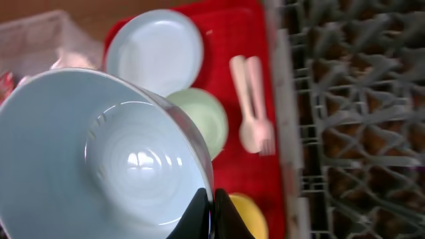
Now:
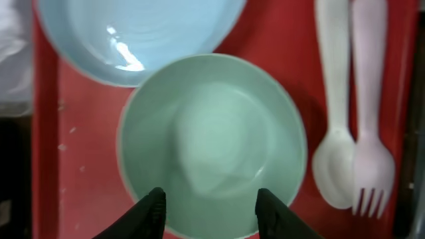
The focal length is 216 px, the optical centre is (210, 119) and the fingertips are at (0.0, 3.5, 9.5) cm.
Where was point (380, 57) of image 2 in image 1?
[260, 83]
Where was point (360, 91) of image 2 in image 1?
[255, 98]
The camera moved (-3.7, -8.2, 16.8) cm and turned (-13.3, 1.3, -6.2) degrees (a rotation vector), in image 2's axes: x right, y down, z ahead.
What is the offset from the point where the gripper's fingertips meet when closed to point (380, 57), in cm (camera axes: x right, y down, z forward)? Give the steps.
Match in image 1: (260, 83)
Lens distortion: small
Corrected for the turn = (260, 83) rotated by (13.3, -1.3, 6.2) degrees = (265, 35)
Disparity in x = 265 − 380 = -115 px
Pixels from centre = 265 − 210 = 55 px
Depth = (focal length × move right − pixels from centre × move ahead) ÷ disparity = (216 × (-3.7) − 55 × 16.8) ÷ (-115) = (-799.2 − 924) ÷ (-115) = -1723.2 ÷ (-115) = 15.0 cm
Right of the camera ≈ 12.0 cm
Down from the camera ≈ -4.3 cm
From the fingertips = (right, down, depth) − fingertips = (12.0, -4.3, 15.0) − (0.0, 3.5, 9.5) = (12.0, -7.8, 5.5) cm
Is that point where the fingertips would close? no
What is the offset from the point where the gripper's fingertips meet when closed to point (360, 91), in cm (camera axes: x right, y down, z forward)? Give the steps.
Match in image 1: (255, 98)
Lens distortion: small
Corrected for the turn = (255, 98) rotated by (13.3, -1.3, 6.2) degrees = (257, 51)
Disparity in x = 257 − 360 = -103 px
Pixels from centre = 257 − 210 = 47 px
Depth = (focal length × move right − pixels from centre × move ahead) ÷ disparity = (216 × (-3.7) − 47 × 16.8) ÷ (-103) = (-799.2 − 789.6) ÷ (-103) = -1588.8 ÷ (-103) = 15.4 cm
Right of the camera ≈ 10.9 cm
Down from the camera ≈ -2.0 cm
From the fingertips = (right, down, depth) − fingertips = (10.9, -2.0, 15.4) − (0.0, 3.5, 9.5) = (10.9, -5.5, 5.9) cm
Is that point where the fingertips would close? no
